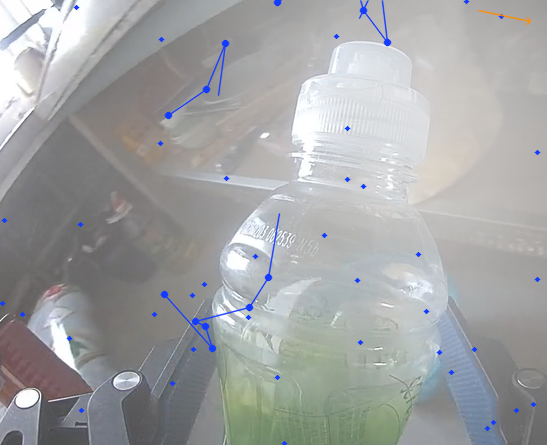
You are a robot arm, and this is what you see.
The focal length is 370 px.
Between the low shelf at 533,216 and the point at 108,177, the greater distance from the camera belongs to the point at 108,177.
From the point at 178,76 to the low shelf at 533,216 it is 1.033 meters.
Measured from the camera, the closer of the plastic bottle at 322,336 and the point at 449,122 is the plastic bottle at 322,336.
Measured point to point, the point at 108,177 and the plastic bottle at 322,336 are 1.571 meters apart.
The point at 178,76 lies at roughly 1.062 meters from the camera.
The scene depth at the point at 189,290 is 1.188 meters.
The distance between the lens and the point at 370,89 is 0.096 meters.
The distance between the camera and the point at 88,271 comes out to 1.505 meters.
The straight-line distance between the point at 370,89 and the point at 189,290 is 1.164 meters.
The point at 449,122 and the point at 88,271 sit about 1.565 meters from each other.
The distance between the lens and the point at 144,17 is 0.234 meters.
